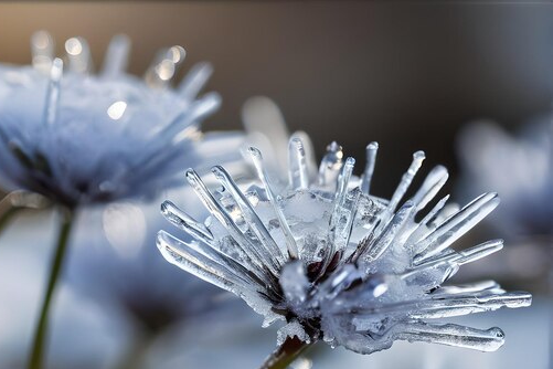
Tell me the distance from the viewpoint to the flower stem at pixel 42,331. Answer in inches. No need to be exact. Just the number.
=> 6
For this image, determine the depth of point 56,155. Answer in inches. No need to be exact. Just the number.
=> 6
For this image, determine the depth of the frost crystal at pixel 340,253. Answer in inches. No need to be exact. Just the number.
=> 5
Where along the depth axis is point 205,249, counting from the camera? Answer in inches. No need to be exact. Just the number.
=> 5
